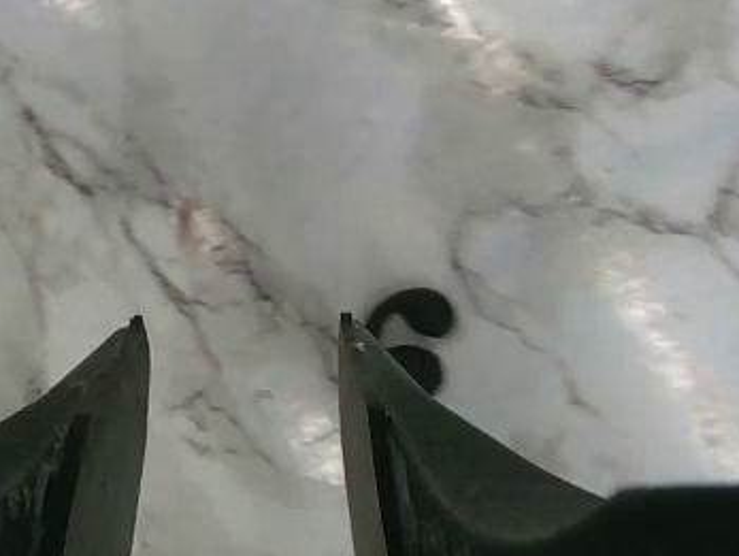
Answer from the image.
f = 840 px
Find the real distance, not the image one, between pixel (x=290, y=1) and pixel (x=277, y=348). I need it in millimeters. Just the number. 89
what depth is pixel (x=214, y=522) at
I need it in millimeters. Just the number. 225
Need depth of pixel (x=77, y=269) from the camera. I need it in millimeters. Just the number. 220
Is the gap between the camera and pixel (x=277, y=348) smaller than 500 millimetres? yes
